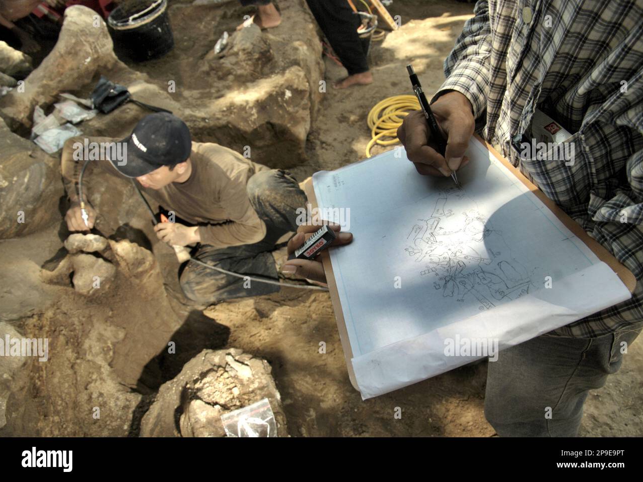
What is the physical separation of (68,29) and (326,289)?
3.45 m

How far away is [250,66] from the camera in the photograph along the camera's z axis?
4292 mm

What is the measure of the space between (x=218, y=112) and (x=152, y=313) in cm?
204

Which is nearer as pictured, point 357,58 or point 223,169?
point 223,169

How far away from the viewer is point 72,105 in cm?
368

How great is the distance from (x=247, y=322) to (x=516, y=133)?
2760 mm

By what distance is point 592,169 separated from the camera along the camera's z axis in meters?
1.03

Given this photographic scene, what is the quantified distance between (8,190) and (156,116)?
115 cm

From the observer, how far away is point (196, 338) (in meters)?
3.43

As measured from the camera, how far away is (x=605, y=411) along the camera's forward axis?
8.50 ft

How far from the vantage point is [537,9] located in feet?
3.42

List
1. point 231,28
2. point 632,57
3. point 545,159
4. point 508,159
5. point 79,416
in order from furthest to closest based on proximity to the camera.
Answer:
point 231,28, point 79,416, point 508,159, point 545,159, point 632,57

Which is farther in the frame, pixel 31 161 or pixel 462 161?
pixel 31 161

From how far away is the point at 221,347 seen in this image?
3376 mm

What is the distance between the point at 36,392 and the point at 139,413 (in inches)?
23.5

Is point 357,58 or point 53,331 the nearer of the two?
point 53,331

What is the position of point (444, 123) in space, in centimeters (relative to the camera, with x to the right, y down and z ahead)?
(42, -40, 138)

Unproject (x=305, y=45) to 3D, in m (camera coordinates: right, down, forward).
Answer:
(-0.20, -2.35, 4.85)

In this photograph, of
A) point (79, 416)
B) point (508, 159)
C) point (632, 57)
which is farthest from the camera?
point (79, 416)

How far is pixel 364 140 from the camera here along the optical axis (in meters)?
4.81

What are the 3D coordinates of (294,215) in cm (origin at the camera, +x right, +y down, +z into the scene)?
(-21, -21, 323)

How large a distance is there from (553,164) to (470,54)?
1.87 feet

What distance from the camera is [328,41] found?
5321 millimetres
